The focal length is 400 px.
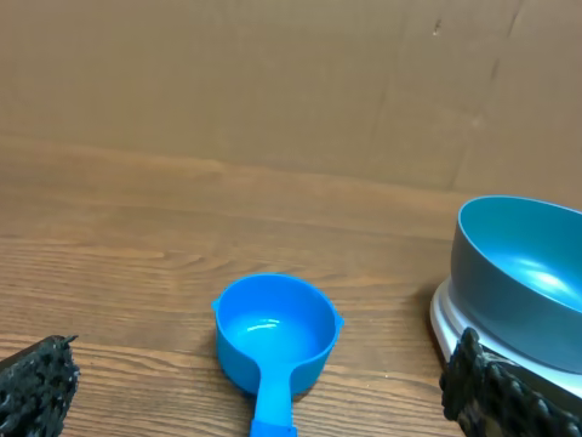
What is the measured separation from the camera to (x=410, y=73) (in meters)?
0.56

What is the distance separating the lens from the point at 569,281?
367 millimetres

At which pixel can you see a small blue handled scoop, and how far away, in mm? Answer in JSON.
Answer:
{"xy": [275, 336], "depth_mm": 315}

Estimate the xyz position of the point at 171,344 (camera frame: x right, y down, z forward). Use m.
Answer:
(-0.091, 0.096, 0.295)

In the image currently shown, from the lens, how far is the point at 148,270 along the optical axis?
363mm

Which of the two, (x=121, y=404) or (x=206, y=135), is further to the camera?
(x=206, y=135)

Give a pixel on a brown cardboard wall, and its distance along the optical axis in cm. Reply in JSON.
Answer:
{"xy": [241, 84], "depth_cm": 55.9}

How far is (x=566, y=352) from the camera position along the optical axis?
262mm

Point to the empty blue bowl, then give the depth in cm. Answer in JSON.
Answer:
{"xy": [558, 279], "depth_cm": 37.1}

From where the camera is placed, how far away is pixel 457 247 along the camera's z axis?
0.32 metres

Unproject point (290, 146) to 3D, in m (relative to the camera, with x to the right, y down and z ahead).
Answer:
(-0.002, -0.111, 0.607)

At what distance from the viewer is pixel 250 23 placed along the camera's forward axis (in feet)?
1.71

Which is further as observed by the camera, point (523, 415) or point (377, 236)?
point (377, 236)

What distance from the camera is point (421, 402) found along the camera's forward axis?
28.9 centimetres

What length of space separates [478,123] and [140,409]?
0.58 meters

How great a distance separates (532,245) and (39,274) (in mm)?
452

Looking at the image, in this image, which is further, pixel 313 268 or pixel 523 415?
pixel 313 268

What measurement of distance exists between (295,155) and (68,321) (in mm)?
406

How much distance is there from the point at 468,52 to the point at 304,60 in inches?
8.81

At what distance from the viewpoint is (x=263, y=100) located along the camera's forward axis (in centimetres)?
57.1
